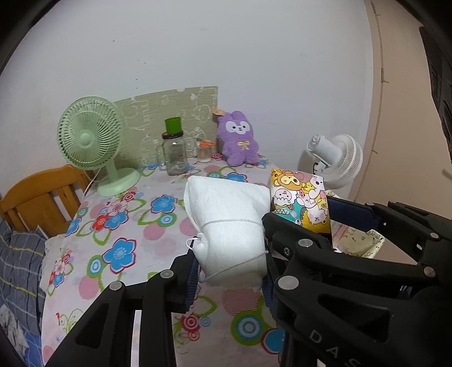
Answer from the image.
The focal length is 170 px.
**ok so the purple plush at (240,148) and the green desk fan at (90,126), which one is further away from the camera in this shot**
the purple plush

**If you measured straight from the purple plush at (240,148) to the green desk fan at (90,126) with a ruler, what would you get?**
0.476m

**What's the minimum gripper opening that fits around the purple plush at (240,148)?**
0.115m

